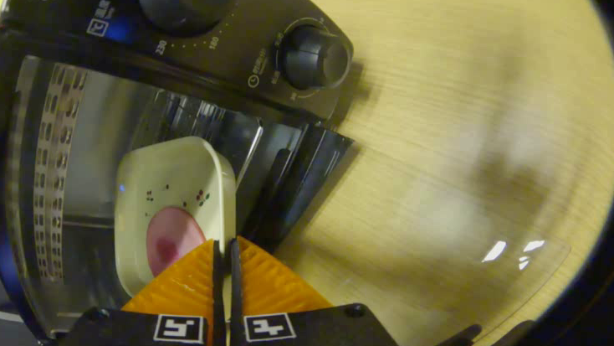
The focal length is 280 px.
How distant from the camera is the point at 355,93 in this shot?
18.1 centimetres

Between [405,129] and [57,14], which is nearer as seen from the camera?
[57,14]

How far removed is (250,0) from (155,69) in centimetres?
5.2

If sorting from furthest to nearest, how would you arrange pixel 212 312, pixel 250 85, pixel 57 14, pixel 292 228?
pixel 292 228 → pixel 250 85 → pixel 212 312 → pixel 57 14

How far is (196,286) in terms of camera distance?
0.096 meters

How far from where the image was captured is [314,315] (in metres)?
0.076

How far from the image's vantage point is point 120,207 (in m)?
0.196

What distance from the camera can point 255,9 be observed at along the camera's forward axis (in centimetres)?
9.0

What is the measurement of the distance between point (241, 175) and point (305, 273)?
0.327 ft

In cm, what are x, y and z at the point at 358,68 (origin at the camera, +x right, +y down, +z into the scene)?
(4.2, -8.3, 18.0)

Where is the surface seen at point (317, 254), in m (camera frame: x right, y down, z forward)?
(0.011, 0.065, 0.183)

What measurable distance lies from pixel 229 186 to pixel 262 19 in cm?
10.0

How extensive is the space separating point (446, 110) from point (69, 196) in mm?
447

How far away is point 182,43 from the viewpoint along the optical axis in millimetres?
76

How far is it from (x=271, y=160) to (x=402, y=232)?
0.106 meters

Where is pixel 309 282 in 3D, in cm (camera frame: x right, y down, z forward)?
(0.7, 9.2, 18.4)

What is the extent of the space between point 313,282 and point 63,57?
0.672 ft

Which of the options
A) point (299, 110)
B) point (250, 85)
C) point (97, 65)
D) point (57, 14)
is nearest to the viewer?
point (57, 14)

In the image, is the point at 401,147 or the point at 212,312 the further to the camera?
the point at 401,147

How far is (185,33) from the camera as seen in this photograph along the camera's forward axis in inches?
2.82

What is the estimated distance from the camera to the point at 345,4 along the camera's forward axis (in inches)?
7.23

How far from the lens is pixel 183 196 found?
178 mm
